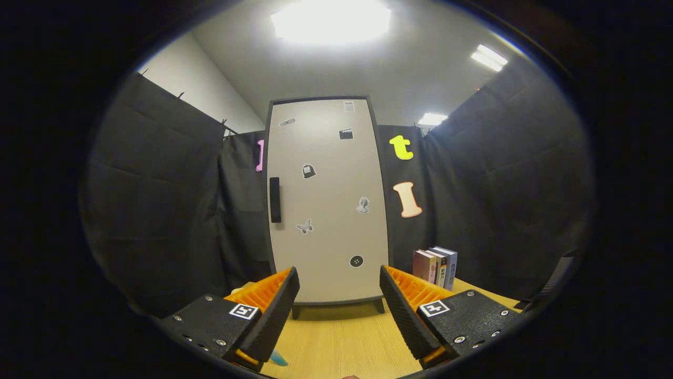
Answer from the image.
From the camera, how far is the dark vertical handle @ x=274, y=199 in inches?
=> 18.3
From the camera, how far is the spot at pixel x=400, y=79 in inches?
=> 71.8
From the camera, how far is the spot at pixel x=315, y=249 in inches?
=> 18.4
